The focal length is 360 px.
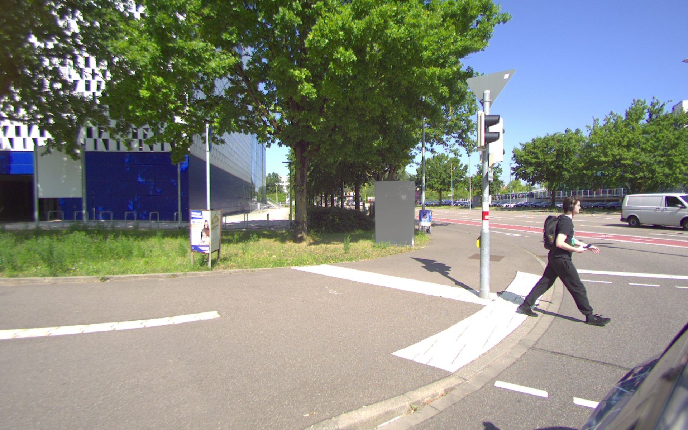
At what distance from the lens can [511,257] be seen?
411 inches

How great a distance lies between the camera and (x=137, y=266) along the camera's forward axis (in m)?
6.82

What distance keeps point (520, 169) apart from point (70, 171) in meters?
52.5

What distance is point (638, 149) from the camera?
36.7 metres

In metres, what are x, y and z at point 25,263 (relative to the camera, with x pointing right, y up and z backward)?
(-6.98, -1.12, -7.91)

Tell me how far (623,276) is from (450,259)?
3791 mm

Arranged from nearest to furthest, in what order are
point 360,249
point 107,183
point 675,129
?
point 360,249, point 107,183, point 675,129

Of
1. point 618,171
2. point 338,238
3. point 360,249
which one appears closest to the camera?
point 360,249

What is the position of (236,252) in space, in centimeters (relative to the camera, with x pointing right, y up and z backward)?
(-321, -124, -1108)

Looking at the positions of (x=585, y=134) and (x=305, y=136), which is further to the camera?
(x=585, y=134)

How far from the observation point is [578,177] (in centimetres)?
4921

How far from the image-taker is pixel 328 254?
988 centimetres

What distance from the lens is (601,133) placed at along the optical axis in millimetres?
40521

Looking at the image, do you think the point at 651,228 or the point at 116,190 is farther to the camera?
the point at 116,190

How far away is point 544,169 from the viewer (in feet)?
166

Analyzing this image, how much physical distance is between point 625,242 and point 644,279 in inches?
332

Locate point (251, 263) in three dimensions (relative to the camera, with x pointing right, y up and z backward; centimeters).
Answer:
(-205, -118, -833)

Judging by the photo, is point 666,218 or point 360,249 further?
point 666,218

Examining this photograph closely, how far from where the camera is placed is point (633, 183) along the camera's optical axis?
4178cm

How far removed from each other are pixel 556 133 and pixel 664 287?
169 feet

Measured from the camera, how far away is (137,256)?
9577 millimetres

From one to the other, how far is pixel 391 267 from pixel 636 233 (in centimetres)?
1628

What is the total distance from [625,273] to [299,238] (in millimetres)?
10295
